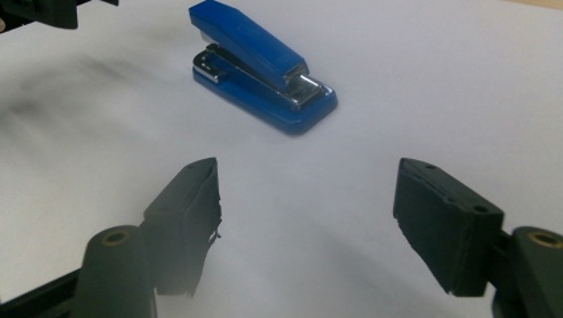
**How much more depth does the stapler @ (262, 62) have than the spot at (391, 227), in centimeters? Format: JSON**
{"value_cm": 4.7}

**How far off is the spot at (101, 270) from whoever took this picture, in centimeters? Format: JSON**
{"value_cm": 5.5}

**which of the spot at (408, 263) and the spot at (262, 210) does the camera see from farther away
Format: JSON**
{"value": "spot at (262, 210)"}

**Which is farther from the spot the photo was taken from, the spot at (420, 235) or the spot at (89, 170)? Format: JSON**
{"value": "spot at (89, 170)"}

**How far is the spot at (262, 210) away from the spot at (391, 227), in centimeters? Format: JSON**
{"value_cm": 6.9}

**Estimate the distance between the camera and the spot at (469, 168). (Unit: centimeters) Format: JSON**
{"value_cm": 16.4}

